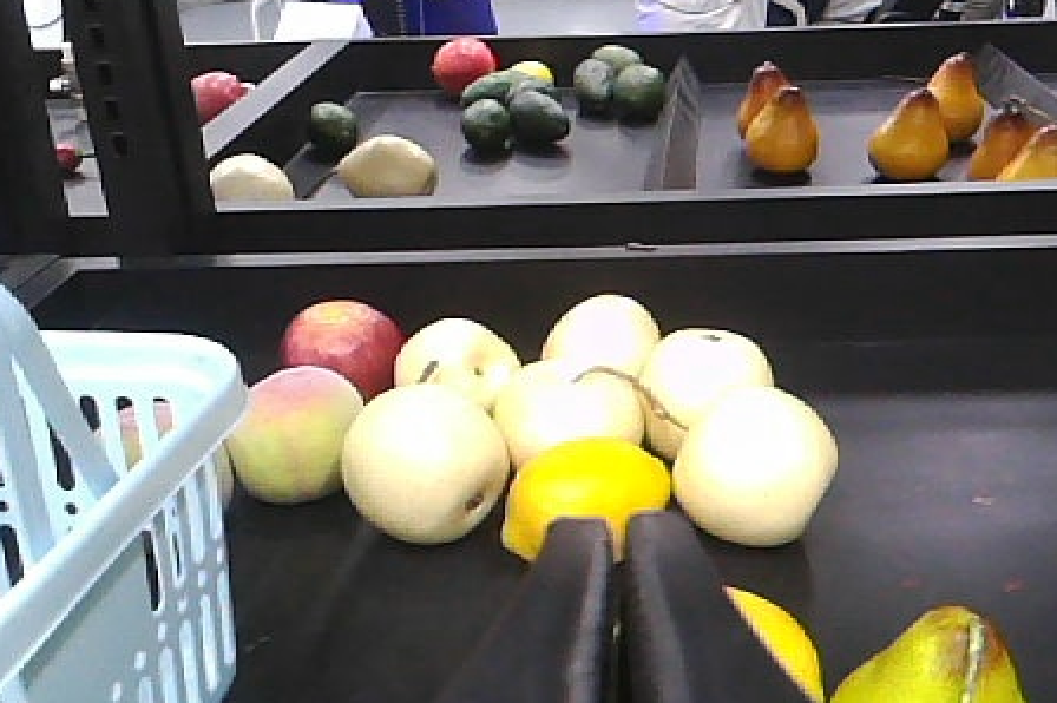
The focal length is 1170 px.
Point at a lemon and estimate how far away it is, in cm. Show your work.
Pixel: (605, 477)
Edges: (507, 500), (670, 495)
Apparent size = √((670 − 507)² + (500 − 495)²) = 163 px
Real size ≈ 8.3 cm
Depth = focal length × real size / apparent size = 1170 × 8.3 / 163 = 59.6 cm
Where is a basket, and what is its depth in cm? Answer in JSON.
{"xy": [50, 635], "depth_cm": 36.7}
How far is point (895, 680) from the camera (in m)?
0.42
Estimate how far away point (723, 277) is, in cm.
81.9
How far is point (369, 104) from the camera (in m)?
1.52
